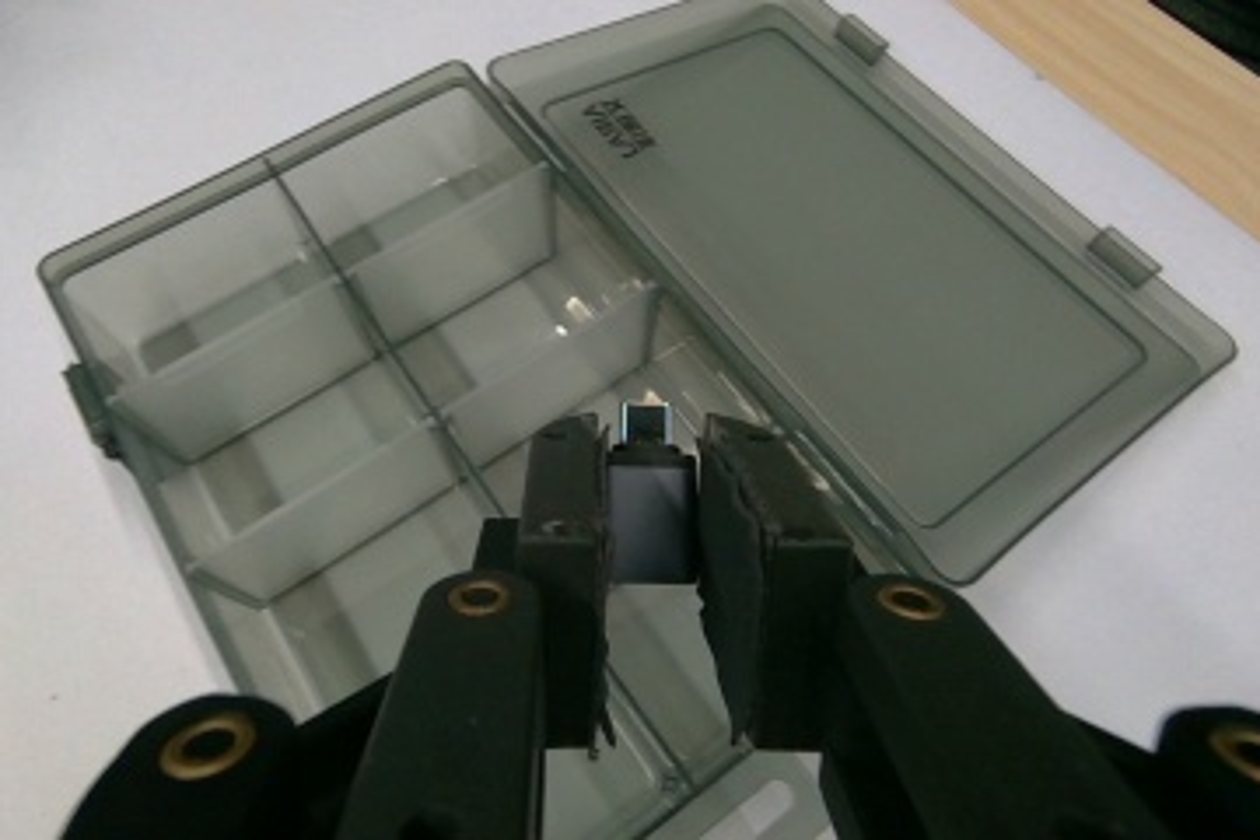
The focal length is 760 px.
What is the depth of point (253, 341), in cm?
19.0
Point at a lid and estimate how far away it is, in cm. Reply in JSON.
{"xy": [974, 341], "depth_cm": 22.5}
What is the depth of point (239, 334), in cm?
18.6
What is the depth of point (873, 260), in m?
0.24
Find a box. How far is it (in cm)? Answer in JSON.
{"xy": [701, 222], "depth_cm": 24.4}
